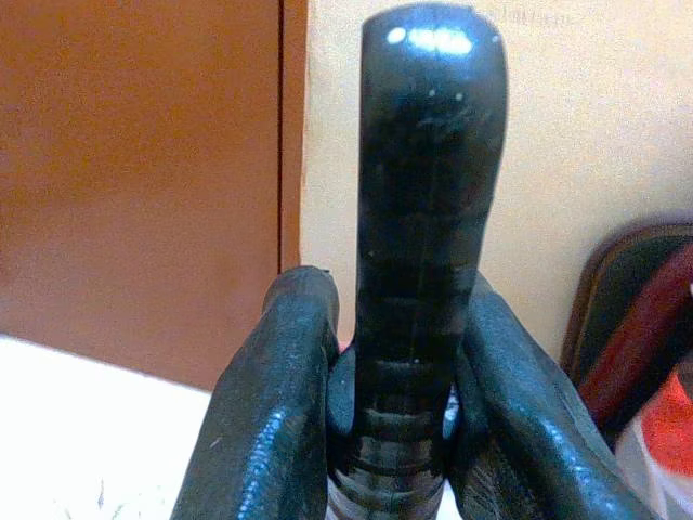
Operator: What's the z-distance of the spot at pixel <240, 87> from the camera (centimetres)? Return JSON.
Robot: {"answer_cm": 58.3}
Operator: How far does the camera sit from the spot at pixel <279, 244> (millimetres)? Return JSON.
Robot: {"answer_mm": 720}
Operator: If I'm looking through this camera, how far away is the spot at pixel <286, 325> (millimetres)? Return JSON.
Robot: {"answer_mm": 68}
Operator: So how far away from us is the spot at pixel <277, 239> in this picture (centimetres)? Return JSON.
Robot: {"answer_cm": 71.2}
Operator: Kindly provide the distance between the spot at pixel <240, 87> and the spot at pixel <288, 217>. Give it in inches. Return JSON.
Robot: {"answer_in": 8.0}
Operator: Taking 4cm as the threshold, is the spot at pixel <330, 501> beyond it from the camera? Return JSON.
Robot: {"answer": true}
